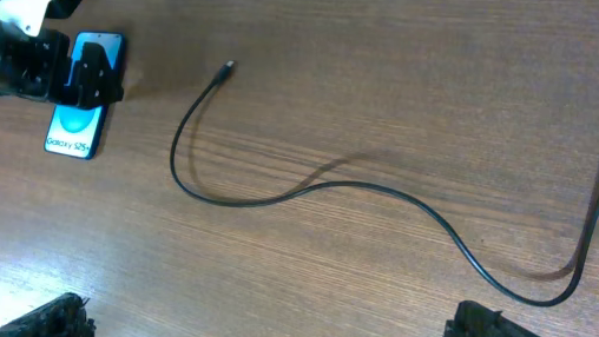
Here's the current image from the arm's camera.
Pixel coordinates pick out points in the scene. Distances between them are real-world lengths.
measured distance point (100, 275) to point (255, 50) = 29.8 cm
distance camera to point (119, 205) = 41.2 cm
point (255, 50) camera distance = 41.5 cm
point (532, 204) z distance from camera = 32.6 cm
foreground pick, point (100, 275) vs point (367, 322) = point (367, 322)
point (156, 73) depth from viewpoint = 43.8 cm
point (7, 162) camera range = 46.3 cm
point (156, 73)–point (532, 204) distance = 40.1 cm
